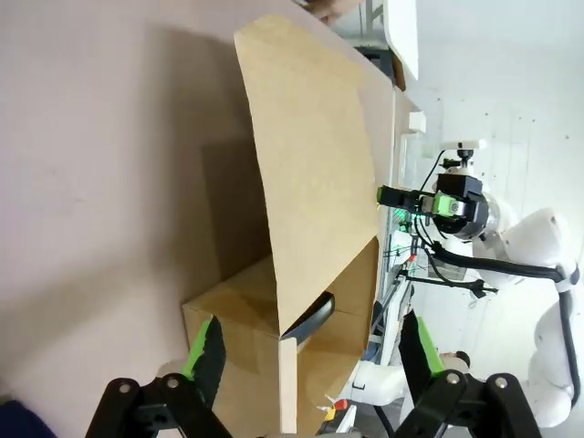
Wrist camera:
nearer item, the point at <95, 263> vs the box seen at <239, 315>	The point at <95, 263>
the point at <550, 124> depth from viewpoint	2.237 m
the point at <458, 169> camera distance	0.468 m
